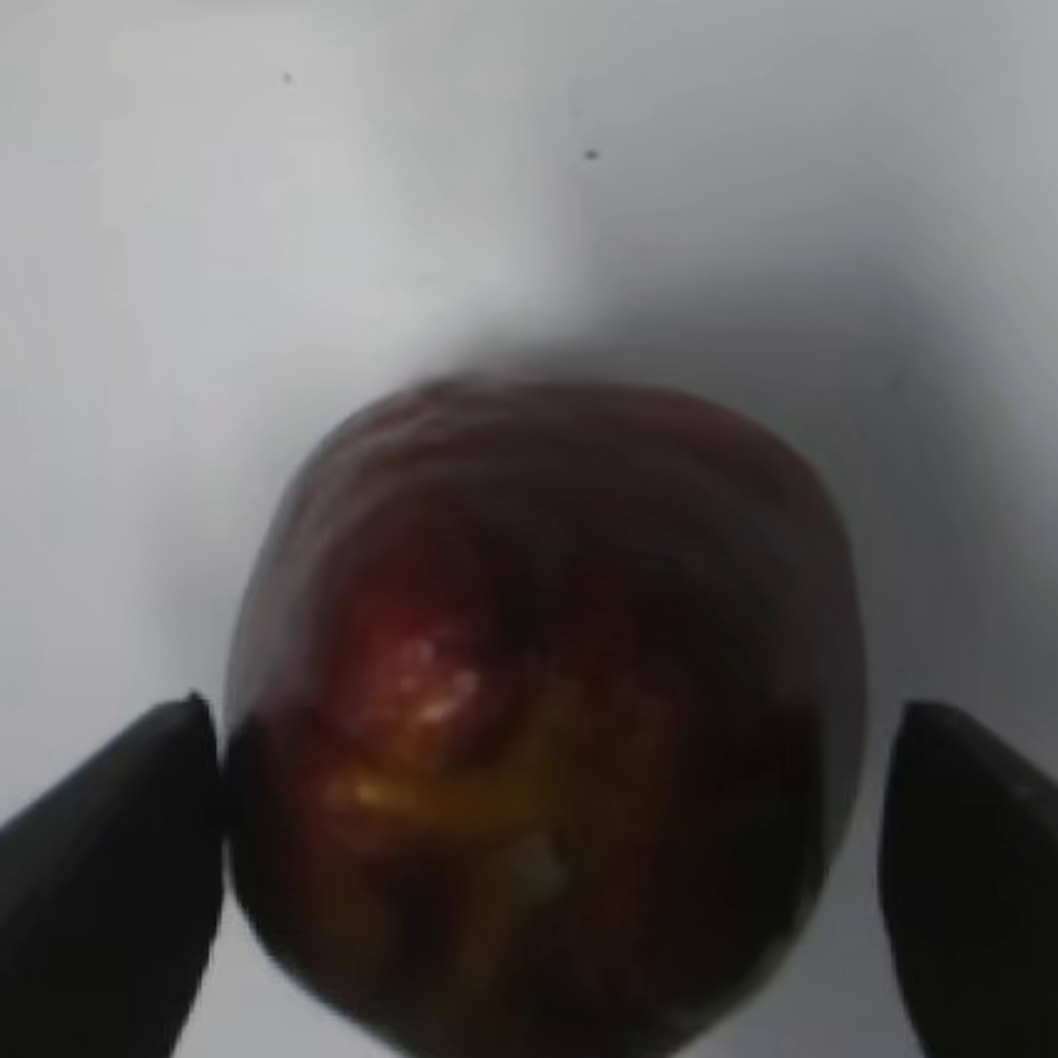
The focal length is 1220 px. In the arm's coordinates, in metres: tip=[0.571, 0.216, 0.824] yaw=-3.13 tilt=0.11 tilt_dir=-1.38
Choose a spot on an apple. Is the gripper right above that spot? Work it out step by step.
Apple: pixel (546, 718)
Where the gripper would land: (550, 803)
Error right in the image ~ 0.000 m
Error up in the image ~ 0.021 m
Image right, in the arm's axes = (cos(yaw), sin(yaw)) = (cos(-3.13), sin(-3.13)) = (-1.000, -0.012)
Image up, in the arm's axes = (-sin(yaw), cos(yaw)) = (0.012, -1.000)
Move = error right * image right + error up * image up = 0.000 * (-1.000, -0.012) + 0.021 * (0.012, -1.000) = (0.000, -0.021) m
Target = tip + move = (0.571, 0.216) + (0.000, -0.021) = (0.571, 0.195) m
Length of the move = sqrt(0.000**2 + (-0.021)**2) = 0.021 m
Lined up (within 0.02 m)? 0.021 >= 0.02, so no
